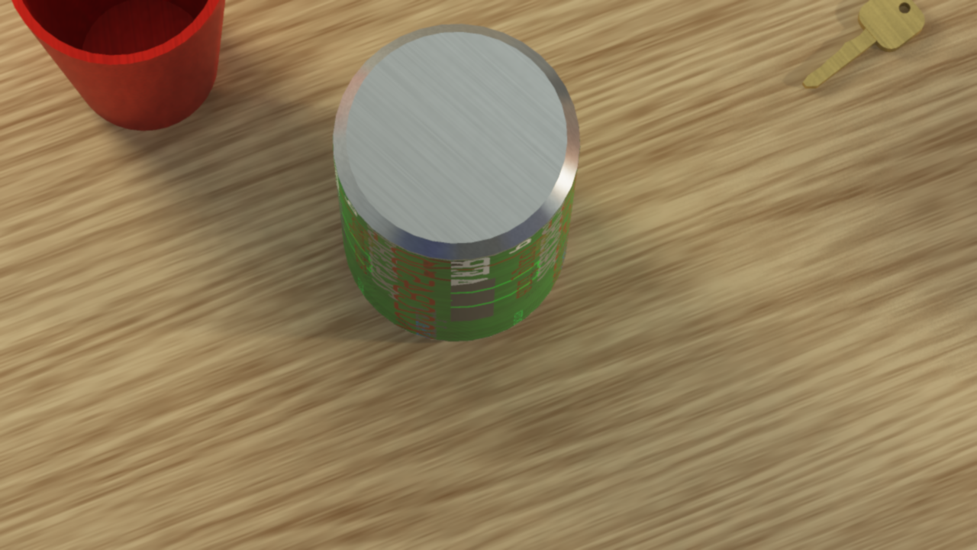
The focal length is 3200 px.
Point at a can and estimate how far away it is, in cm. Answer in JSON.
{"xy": [456, 180], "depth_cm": 95.0}
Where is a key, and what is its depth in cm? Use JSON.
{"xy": [876, 30], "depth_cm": 107.7}
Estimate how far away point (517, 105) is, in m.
0.96
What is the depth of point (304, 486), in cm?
103.8
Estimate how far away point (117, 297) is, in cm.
105.3
